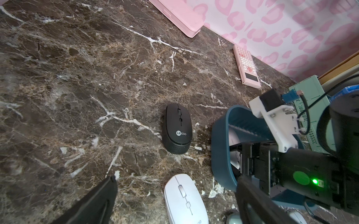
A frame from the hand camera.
Question: How far does the dark teal storage box near column 219, row 153 lie from the point of view of this shot, in metres?
Answer: 0.230 m

Question: The dark teal storage box near column 219, row 153 sits on which side of the fingers, left or right?
Answer: right

Question: Quick one: fingertip distance to the black mouse near column 177, row 130, in metres?
Answer: 0.137 m

